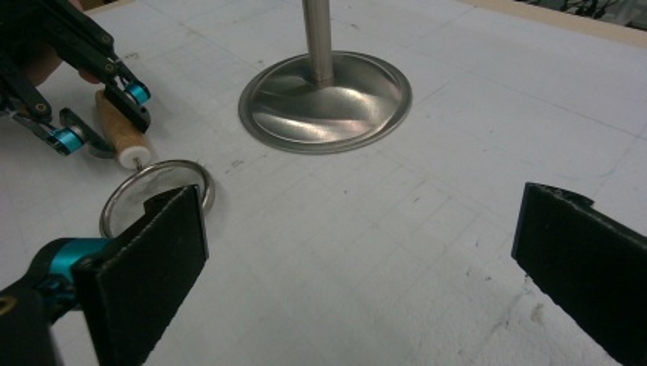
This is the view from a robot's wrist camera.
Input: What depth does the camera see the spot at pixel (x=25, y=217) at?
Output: Roughly 0.223 m.
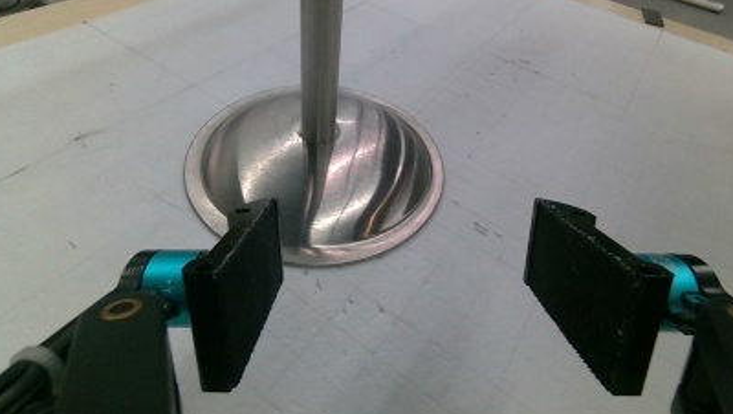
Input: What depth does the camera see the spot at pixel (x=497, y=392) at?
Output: Roughly 0.162 m.
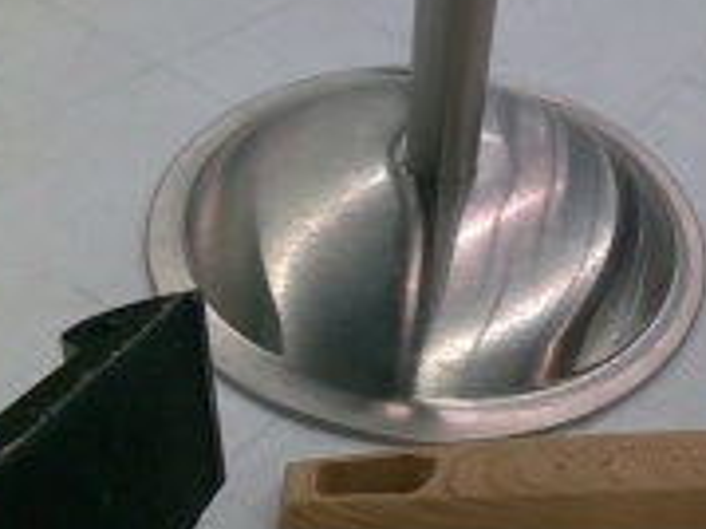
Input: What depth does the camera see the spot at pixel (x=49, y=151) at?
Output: Roughly 0.261 m.
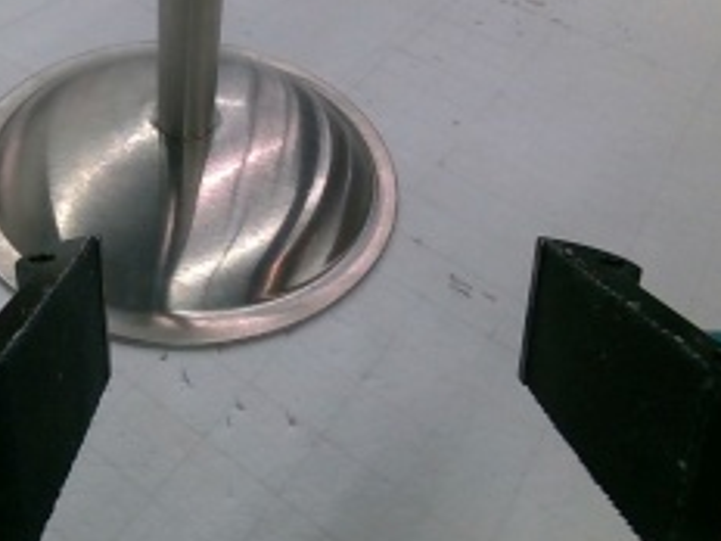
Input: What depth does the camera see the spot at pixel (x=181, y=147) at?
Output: Roughly 0.229 m.
